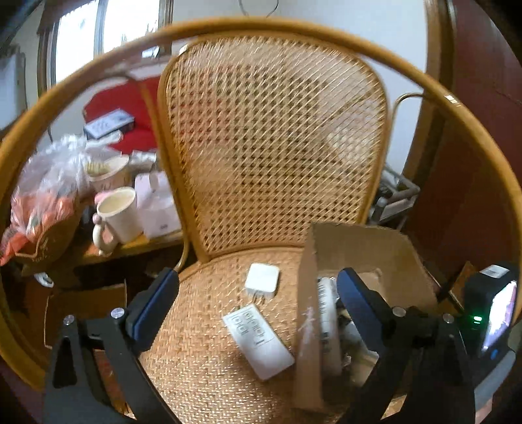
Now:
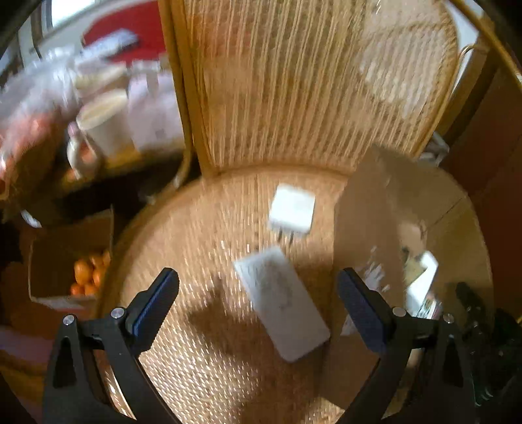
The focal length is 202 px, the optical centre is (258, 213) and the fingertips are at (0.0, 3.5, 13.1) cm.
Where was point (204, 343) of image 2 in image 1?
[204, 371]
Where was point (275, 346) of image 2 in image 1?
[254, 371]
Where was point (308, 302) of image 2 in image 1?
[276, 340]
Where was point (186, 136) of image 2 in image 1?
[182, 224]
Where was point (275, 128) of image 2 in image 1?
[250, 215]
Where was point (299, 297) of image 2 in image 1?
[270, 337]
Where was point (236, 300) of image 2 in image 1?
[226, 342]
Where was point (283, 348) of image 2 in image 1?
[260, 371]
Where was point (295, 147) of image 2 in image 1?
[266, 230]
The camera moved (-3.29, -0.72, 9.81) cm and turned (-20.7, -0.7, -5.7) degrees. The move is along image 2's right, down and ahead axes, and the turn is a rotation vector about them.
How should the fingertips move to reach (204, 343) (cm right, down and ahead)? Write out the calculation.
Match in image 1: (204, 371)
Lens distortion: too large to triangulate
Estimated depth ≈ 15.4 cm
Right of the camera ≈ -5.0 cm
Down from the camera ≈ 12.0 cm
From the fingertips = (right, down, depth) - fingertips = (-5.0, 12.0, 15.4) - (0.0, 3.5, 13.1) = (-5.0, 8.5, 2.3) cm
Between the fingers? no
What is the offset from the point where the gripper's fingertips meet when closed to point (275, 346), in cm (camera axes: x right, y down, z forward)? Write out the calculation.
Match in image 1: (254, 371)
Lens distortion: too large to triangulate
Estimated depth ≈ 15.3 cm
Right of the camera ≈ 1.5 cm
Down from the camera ≈ 12.0 cm
From the fingertips = (right, down, depth) - fingertips = (1.5, 12.0, 15.3) - (0.0, 3.5, 13.1) = (1.5, 8.5, 2.2) cm
Between the fingers? no
